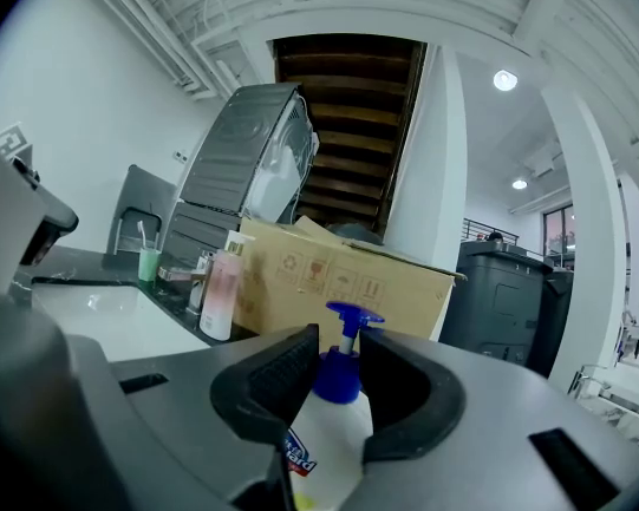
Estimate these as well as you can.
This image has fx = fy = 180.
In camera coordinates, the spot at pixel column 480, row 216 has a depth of 443 cm.
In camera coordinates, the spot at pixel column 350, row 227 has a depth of 132 cm.
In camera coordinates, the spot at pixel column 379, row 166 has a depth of 175 cm.
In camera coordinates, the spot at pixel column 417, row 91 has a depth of 116 cm.
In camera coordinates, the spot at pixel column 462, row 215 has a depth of 52 cm.
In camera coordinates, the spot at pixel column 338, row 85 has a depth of 118 cm.
